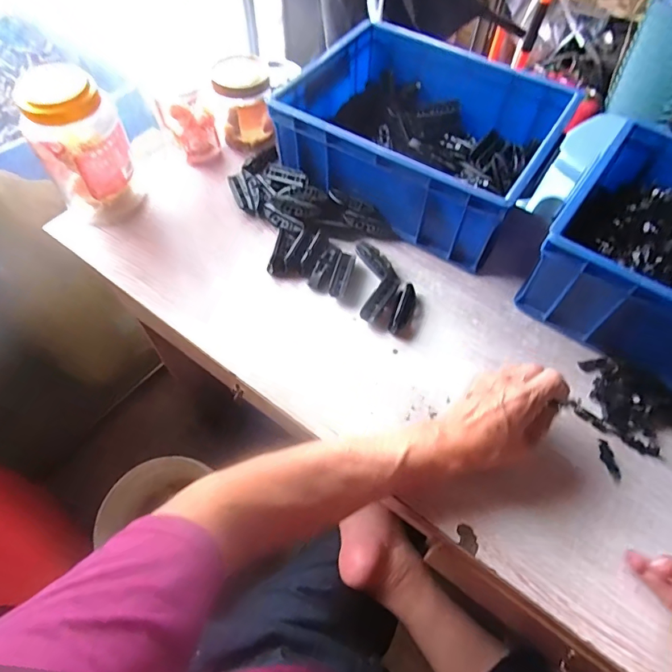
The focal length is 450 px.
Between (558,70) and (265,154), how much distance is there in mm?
1436

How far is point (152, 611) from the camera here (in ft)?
0.86

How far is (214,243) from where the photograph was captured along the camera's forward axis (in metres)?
0.62

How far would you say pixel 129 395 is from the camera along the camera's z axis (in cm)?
124.7

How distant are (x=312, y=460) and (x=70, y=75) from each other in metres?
0.53

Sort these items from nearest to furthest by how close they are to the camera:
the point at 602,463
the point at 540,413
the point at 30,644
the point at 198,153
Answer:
the point at 30,644, the point at 540,413, the point at 602,463, the point at 198,153

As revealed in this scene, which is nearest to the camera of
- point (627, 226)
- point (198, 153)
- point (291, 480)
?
point (291, 480)

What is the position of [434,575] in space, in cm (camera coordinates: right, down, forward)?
(12.5, 30.4, 56.7)

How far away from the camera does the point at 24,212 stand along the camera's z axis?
85.6cm

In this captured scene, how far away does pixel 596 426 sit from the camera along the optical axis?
19.06 inches

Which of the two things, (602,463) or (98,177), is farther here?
(98,177)

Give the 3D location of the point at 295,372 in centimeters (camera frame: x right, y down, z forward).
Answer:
(-4.7, 4.3, 51.8)

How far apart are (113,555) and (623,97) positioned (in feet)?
5.85

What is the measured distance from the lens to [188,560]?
304mm

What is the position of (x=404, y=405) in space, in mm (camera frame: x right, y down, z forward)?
(76, 77, 496)

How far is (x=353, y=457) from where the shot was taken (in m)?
0.40

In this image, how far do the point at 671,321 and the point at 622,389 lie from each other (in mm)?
90

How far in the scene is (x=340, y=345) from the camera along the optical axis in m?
0.54

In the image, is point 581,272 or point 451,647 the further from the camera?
point 451,647

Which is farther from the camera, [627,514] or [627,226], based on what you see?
[627,226]

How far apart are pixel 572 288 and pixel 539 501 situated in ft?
0.75

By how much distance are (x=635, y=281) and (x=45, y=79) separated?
2.233 feet

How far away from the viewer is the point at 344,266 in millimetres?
576
